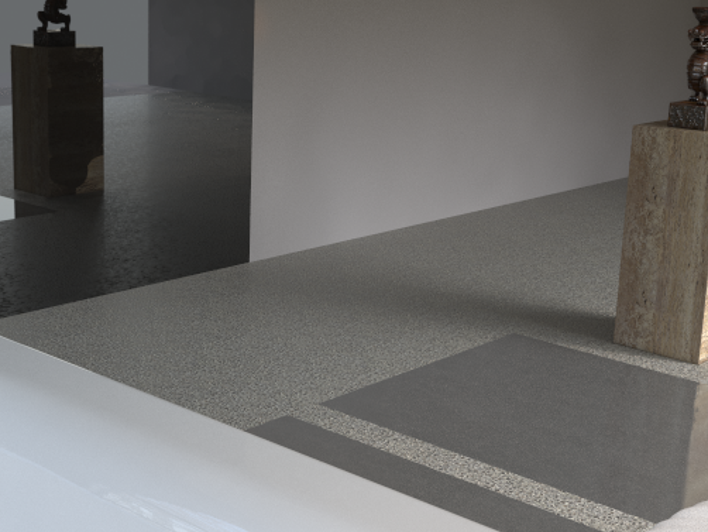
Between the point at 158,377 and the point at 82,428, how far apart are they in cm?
169

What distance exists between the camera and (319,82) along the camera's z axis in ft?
16.2

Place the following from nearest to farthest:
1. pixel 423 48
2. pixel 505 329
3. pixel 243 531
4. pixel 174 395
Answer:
1. pixel 243 531
2. pixel 174 395
3. pixel 505 329
4. pixel 423 48

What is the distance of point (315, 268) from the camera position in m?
4.77

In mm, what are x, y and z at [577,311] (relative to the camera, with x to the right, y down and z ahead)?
(771, 155, 4348)

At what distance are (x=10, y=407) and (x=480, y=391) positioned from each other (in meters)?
1.82

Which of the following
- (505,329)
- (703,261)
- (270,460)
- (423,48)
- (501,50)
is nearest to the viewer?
(270,460)

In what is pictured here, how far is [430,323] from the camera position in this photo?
413 cm

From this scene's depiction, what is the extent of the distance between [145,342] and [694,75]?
184 cm

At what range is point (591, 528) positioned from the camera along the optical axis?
8.89ft

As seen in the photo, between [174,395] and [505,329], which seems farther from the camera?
[505,329]

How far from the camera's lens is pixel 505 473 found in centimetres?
297

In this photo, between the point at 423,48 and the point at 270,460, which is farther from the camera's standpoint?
the point at 423,48

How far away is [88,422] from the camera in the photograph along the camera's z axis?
1.84 meters

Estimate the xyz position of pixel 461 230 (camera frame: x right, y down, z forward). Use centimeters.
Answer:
(47, -16, 552)

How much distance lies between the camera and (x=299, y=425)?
10.5ft

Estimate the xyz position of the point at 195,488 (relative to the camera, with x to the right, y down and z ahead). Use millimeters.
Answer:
(-212, 297, 1667)

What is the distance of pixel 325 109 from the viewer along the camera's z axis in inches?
196

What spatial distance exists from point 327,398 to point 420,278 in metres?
1.36

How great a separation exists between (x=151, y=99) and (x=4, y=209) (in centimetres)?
68

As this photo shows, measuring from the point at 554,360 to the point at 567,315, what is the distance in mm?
509

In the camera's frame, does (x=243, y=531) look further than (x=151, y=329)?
No

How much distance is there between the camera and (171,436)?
1.79m
